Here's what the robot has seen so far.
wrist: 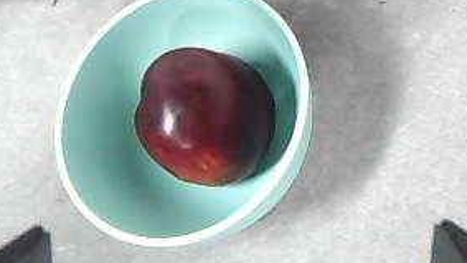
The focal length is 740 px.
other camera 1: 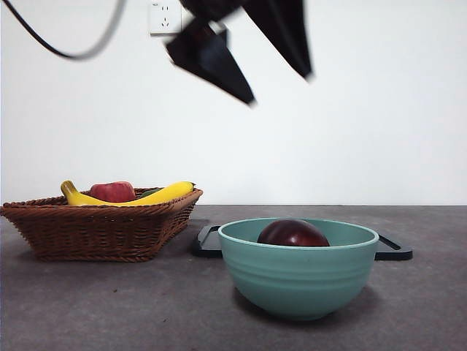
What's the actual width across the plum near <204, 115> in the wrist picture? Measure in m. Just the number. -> 0.063
